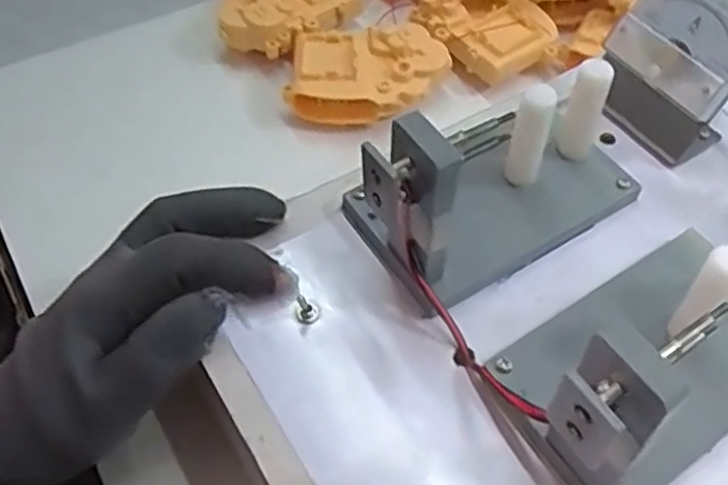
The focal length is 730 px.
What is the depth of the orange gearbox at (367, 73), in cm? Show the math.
Edges: (287, 86), (451, 69)
Physical span: about 10.1 cm
Apparent span = sqrt((451 - 287)^2 + (86 - 69)^2) = 165 px
Depth = focal length * physical span / apparent span = 730 * 10.1 / 165 = 44.7 cm
